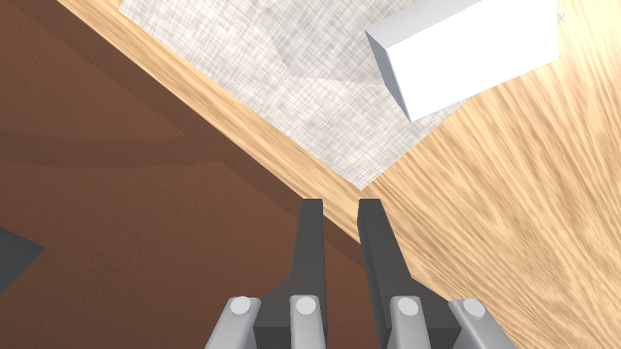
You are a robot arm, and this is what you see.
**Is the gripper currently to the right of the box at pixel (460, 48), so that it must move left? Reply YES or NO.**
NO

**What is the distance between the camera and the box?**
7.3 in

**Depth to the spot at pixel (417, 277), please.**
17.9 in

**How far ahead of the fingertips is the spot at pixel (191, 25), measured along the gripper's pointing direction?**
7.9 in

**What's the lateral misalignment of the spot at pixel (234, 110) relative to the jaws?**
3.6 in left

